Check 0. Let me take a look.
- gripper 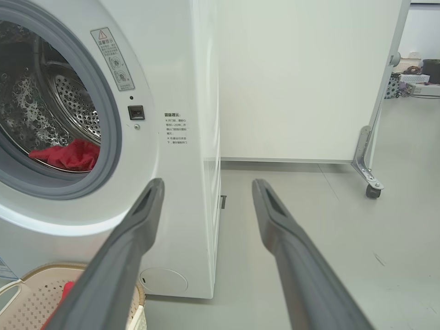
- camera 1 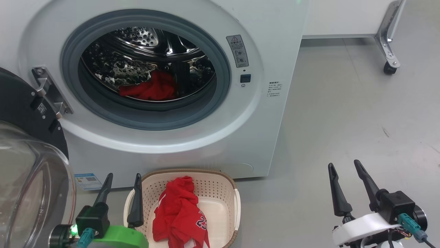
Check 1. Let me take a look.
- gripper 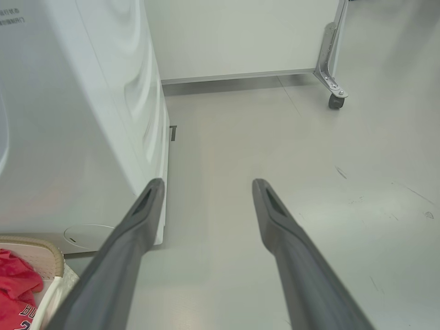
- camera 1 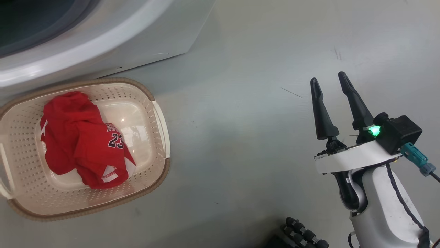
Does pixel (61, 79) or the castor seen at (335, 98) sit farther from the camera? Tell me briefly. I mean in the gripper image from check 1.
I'd go with the castor seen at (335, 98).
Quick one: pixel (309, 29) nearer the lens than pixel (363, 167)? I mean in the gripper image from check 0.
yes
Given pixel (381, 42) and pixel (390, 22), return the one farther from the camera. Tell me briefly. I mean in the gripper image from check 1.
Pixel (390, 22), by depth.
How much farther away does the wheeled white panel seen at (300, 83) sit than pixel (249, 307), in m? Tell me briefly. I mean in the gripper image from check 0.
By about 0.361 m.
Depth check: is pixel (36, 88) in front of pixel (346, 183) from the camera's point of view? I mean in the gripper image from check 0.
yes
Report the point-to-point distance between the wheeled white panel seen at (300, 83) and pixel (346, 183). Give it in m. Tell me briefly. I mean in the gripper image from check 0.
About 0.463 m, straight-line.
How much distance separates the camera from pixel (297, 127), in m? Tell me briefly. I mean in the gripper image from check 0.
It's about 0.959 m away.
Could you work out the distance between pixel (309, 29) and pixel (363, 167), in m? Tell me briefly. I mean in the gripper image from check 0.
~0.584 m
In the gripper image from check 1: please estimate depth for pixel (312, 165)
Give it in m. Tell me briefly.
Around 0.635 m.
